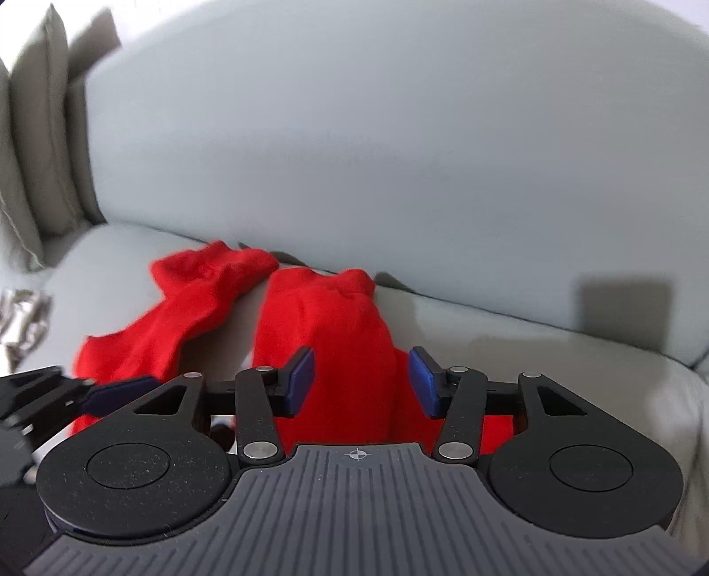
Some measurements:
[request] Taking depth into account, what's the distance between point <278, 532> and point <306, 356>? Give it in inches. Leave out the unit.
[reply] 3.3
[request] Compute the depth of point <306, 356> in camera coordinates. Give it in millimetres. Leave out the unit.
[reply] 120
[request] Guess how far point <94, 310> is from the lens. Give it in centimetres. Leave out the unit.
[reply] 28.0
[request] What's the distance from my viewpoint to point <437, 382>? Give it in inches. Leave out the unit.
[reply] 3.8
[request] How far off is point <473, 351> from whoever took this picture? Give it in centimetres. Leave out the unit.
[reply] 20.5
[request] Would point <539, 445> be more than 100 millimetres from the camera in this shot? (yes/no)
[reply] no
